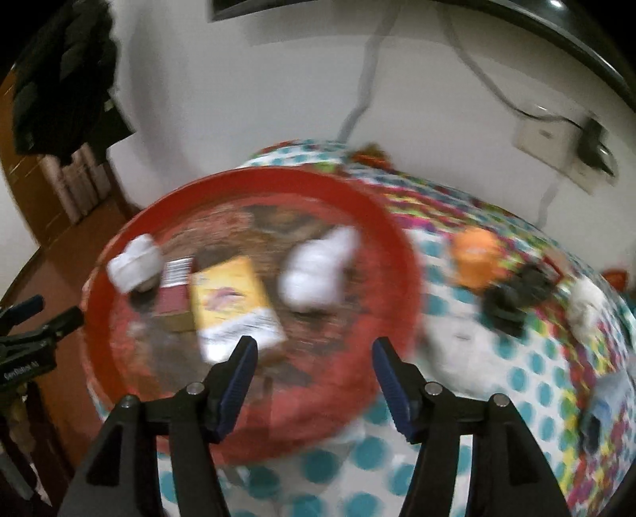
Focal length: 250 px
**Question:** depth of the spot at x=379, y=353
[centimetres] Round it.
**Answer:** Around 10 cm

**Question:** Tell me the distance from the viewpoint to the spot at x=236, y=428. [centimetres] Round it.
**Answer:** Around 13 cm

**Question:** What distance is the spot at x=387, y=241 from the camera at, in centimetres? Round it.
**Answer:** Around 23 cm

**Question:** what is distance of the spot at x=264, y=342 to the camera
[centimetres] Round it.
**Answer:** Around 15 cm

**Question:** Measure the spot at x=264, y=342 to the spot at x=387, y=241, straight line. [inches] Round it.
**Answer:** Around 6 in

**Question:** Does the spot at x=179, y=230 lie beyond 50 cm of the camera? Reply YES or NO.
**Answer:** NO

